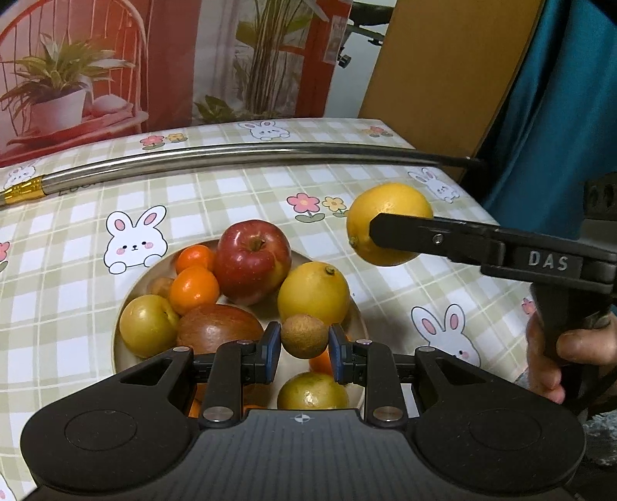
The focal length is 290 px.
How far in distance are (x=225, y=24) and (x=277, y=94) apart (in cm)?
24.0

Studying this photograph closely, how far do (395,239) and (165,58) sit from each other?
0.626 meters

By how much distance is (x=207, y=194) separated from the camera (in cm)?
30.6

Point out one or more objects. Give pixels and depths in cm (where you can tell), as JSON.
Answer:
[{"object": "pale plate", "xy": [127, 296]}, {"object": "yellow-green plum", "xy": [147, 325], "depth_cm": 14.5}, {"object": "smooth lemon", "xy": [313, 293], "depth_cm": 17.3}, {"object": "glossy red apple", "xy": [253, 260], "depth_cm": 17.9}, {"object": "shiny metal rod", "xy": [231, 156], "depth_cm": 34.3}]

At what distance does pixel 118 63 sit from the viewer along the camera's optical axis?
39.5cm

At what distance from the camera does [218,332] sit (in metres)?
0.140

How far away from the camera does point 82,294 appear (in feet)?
0.622

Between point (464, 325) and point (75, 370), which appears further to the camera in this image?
point (464, 325)

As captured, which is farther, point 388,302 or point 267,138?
point 267,138

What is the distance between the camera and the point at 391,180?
1.317 ft

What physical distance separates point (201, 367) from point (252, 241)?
108 millimetres

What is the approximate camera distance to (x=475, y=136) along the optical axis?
52.5cm

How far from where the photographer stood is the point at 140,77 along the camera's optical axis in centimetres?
45.0

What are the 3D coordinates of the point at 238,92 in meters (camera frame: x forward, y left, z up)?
(0.601, 0.155, 0.409)

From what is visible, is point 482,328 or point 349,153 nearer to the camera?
point 482,328

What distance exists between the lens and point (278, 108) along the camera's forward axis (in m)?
0.683

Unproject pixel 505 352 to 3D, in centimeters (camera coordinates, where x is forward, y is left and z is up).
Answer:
(22.8, -20.8, -9.5)

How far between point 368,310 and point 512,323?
18.6 cm
